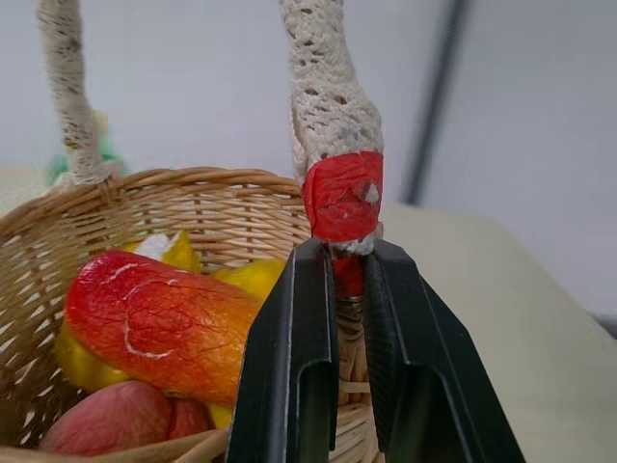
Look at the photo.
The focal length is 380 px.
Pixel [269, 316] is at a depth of 6.7 cm.
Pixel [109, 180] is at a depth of 22.5 cm.
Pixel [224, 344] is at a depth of 14.8 cm.
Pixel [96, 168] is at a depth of 22.4 cm.
